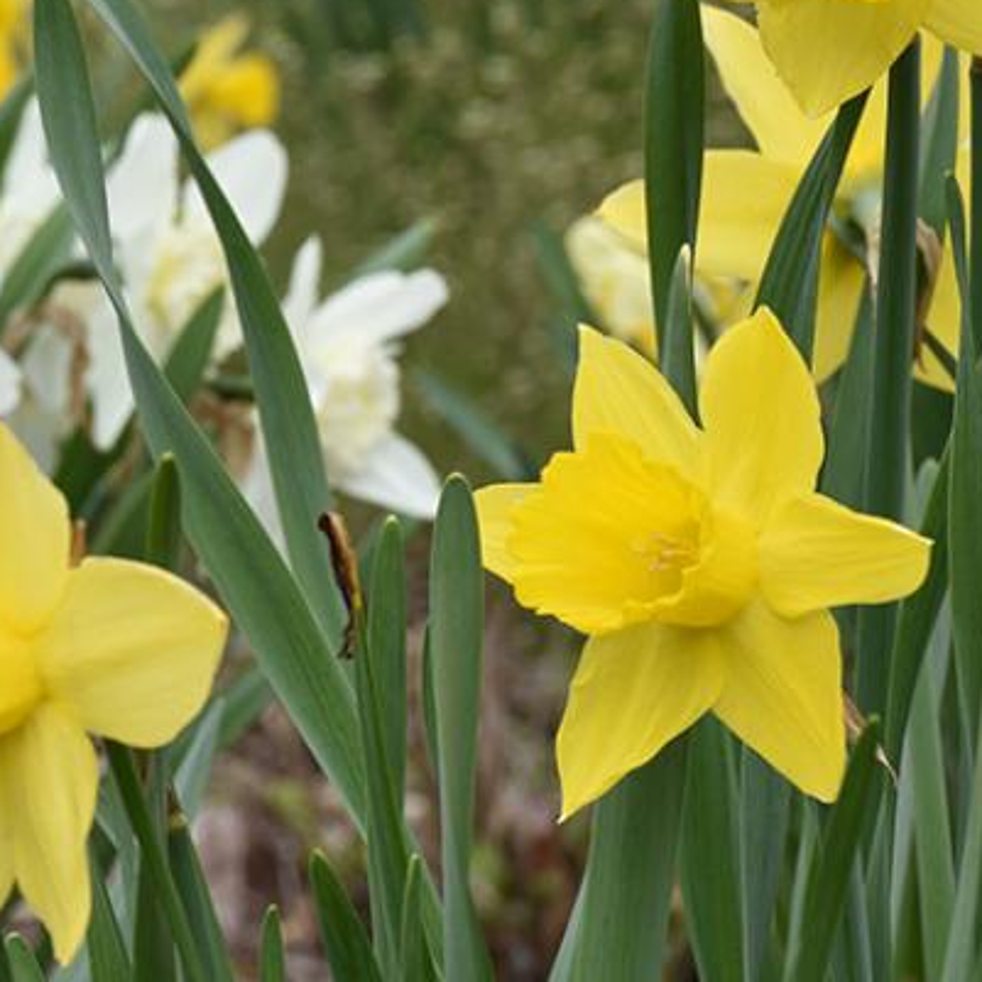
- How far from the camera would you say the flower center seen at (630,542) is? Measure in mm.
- 727 mm
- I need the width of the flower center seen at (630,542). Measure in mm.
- 38 mm
